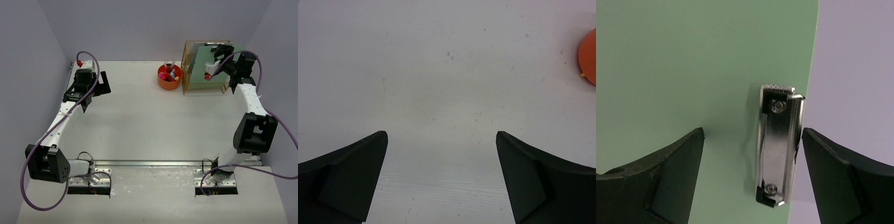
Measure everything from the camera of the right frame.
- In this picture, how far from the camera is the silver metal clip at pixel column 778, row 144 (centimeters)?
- 13.4cm.
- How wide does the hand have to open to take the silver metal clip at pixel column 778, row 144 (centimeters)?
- It measures about 2.8cm.
